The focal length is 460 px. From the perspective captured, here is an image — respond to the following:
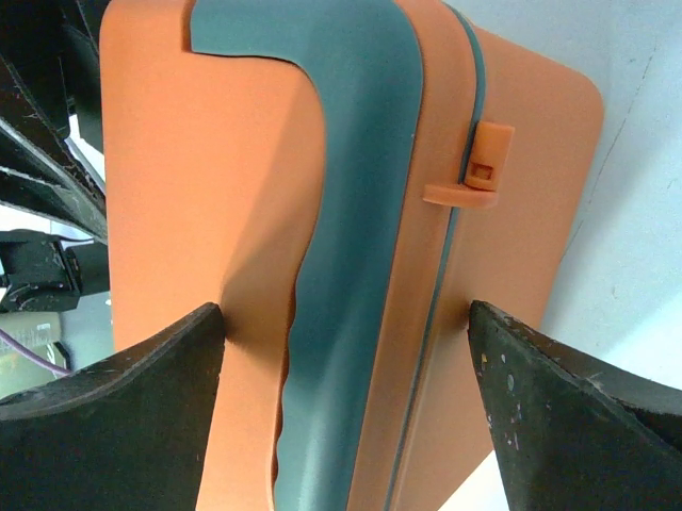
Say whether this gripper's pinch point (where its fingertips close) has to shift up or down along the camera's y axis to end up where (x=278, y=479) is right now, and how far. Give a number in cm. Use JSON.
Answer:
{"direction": "down", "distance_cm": 4.9}

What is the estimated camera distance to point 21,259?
484 millimetres

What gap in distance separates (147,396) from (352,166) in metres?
0.062

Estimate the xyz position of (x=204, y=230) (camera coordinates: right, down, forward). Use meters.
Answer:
(-0.041, -0.008, 0.139)

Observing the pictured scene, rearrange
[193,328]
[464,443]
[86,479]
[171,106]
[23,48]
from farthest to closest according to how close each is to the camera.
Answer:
[23,48] > [464,443] > [171,106] > [193,328] > [86,479]

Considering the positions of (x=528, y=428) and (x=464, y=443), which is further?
(x=464, y=443)

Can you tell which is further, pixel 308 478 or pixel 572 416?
pixel 308 478

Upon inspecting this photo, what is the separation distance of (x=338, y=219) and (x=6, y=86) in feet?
0.541

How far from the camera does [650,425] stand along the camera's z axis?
0.059m

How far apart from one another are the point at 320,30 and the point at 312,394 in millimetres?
86

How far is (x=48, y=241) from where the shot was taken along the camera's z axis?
511 mm

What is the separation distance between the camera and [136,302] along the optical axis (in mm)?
187

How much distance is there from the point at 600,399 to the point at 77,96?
0.264 metres

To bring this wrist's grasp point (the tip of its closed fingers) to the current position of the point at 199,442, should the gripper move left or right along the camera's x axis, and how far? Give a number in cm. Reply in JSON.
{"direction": "left", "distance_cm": 3.9}

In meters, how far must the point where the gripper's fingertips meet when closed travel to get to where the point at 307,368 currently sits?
0.035

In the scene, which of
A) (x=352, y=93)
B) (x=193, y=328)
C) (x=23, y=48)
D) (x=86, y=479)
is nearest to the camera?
(x=86, y=479)

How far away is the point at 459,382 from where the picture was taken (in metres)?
0.154

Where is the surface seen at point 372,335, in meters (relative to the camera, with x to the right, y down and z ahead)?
(0.008, 0.019, 0.109)

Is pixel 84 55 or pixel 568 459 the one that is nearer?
pixel 568 459

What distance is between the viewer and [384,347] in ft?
0.364

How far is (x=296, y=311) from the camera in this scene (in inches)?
4.60

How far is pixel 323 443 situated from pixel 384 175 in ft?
0.233

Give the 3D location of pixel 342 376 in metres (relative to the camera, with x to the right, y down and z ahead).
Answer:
(0.000, 0.030, 0.112)

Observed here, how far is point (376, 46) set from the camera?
9.2cm

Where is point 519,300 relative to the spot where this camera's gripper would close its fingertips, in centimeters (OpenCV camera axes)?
(6.8, 0.0, 3.0)

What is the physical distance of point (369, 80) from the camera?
3.67 inches

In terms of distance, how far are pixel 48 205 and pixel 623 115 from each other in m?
0.266
